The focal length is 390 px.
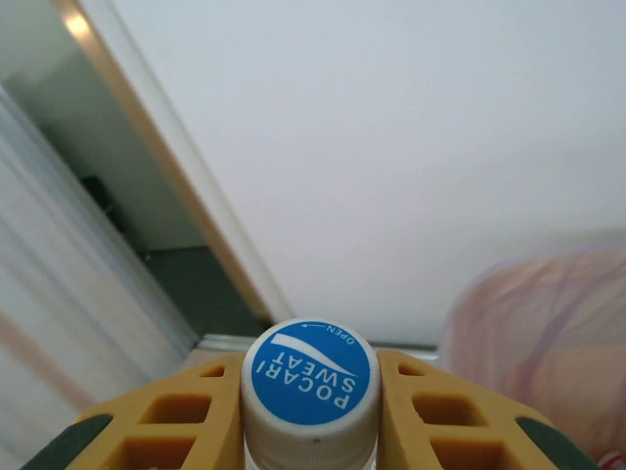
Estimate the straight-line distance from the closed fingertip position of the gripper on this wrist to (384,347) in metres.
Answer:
0.710

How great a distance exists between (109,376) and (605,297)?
892mm

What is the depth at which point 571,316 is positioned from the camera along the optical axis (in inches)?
13.07

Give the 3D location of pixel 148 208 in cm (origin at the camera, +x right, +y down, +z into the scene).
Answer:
(-144.6, -21.9, 341.8)

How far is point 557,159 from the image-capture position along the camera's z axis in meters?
0.447

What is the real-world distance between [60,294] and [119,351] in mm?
182

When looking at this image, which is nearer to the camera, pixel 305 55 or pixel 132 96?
pixel 305 55

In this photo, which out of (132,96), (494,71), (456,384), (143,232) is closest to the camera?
(456,384)

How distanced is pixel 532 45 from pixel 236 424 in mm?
464

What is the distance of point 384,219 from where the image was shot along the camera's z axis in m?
0.606

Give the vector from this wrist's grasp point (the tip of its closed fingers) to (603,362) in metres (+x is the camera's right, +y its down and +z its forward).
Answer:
(0.268, 0.085, 0.257)

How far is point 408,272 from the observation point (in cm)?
65.2

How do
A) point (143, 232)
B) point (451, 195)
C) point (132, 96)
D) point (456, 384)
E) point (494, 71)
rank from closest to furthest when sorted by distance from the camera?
point (456, 384) → point (494, 71) → point (451, 195) → point (132, 96) → point (143, 232)

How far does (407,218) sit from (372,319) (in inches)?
10.45

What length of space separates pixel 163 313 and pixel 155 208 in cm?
268.0

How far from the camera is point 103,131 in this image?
3032 millimetres

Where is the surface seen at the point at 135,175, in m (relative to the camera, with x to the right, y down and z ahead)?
(-1.465, -0.475, 3.207)

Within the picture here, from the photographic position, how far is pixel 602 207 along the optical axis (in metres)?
0.459

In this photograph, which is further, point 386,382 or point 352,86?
point 352,86

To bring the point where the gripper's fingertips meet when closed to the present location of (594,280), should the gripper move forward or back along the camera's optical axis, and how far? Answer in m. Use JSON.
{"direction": "forward", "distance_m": 0.215}

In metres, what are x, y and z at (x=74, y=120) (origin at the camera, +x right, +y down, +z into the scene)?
(-1.905, -0.902, 3.085)

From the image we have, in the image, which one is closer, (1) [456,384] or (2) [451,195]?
(1) [456,384]

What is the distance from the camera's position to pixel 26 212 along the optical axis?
727mm

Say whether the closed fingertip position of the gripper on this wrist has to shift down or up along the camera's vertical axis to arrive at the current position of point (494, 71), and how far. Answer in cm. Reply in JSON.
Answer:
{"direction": "up", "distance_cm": 21.1}

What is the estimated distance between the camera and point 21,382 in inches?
27.61

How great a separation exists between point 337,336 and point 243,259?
753 millimetres

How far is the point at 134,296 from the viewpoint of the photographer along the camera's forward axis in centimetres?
88.7
